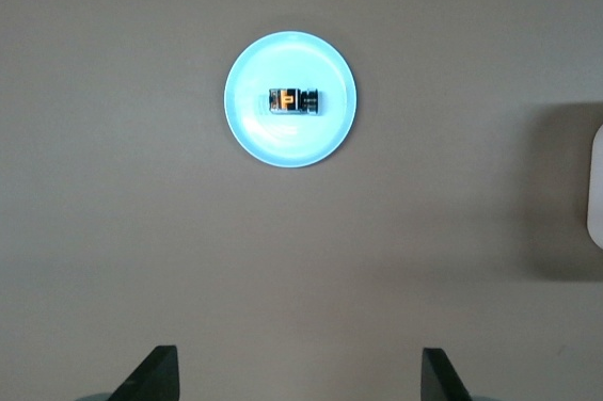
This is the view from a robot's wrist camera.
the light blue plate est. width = 185 mm
